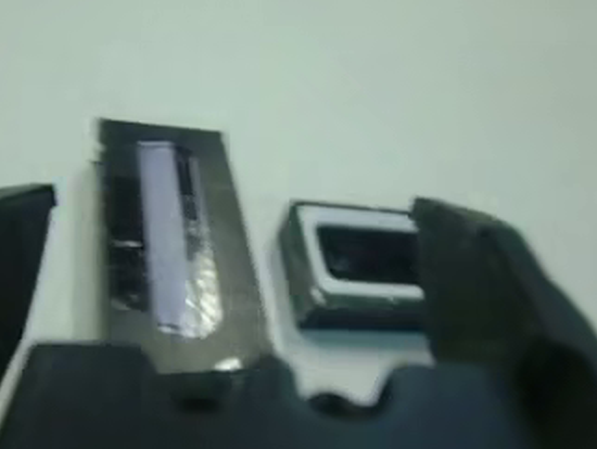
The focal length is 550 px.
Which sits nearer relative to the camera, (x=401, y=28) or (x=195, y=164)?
(x=195, y=164)

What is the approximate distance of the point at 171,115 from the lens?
0.282 m

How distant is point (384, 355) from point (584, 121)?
11.52 inches

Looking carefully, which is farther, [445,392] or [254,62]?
[254,62]

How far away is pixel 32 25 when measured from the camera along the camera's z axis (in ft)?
0.950

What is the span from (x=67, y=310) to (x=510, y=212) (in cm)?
25.1

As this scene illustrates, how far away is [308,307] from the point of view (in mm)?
214

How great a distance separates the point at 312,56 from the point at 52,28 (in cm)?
16.0

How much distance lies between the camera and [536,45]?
487 millimetres

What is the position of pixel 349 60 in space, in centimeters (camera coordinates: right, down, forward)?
(3.3, -10.8, 37.5)

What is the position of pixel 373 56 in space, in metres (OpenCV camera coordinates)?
(0.050, -0.114, 0.389)

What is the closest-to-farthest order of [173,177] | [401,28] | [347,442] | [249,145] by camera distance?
[347,442], [173,177], [249,145], [401,28]

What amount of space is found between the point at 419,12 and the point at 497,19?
82mm

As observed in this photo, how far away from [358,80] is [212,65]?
9.8 centimetres

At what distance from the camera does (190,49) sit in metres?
0.324

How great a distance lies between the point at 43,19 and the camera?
0.295m

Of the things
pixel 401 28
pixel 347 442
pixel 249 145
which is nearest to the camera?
pixel 347 442

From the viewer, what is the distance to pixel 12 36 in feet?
0.913

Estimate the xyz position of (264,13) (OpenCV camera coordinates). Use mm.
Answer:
(-24, -141, 375)

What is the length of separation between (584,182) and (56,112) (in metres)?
0.325

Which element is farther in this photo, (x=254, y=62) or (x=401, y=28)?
(x=401, y=28)

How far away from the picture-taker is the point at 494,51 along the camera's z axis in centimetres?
45.4

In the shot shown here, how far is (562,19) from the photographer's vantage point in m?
0.540
